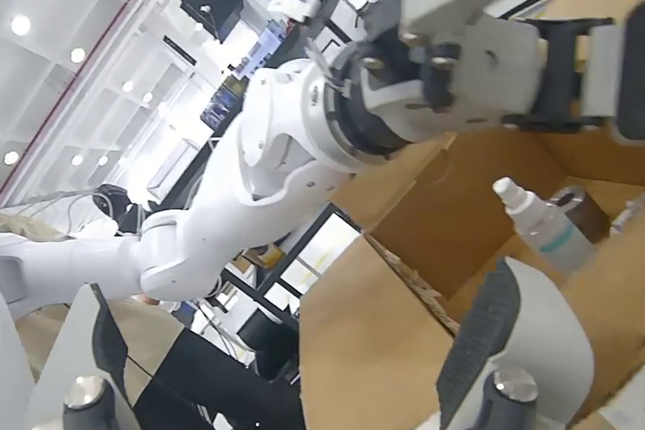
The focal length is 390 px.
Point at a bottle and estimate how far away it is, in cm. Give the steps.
Position in the image: (542, 224)
Edge pixels: (523, 241), (555, 205)
Size in pixels = √((555 − 523)² + (241 − 205)²) = 48 px
Real size ≈ 4.0 cm
Distance = focal length × real size ÷ size in pixels = 390 × 4.0 ÷ 48 = 32.5 cm
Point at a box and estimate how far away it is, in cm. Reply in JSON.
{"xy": [429, 212], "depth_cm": 48.6}
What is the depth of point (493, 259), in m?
0.496
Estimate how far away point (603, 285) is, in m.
0.196
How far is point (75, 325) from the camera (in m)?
0.099
